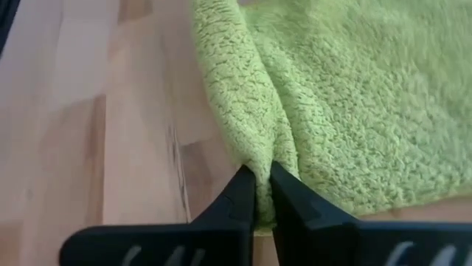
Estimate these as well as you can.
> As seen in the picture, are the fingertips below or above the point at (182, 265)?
In the picture, the fingertips are above the point at (182, 265).
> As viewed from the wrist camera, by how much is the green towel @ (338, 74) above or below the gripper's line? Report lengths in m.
0.039 meters up in the wrist view.
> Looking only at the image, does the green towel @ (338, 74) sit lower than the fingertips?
No.
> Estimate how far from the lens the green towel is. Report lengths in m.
Roughly 0.136 meters.
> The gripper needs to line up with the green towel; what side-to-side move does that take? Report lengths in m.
It's 0.046 meters right.
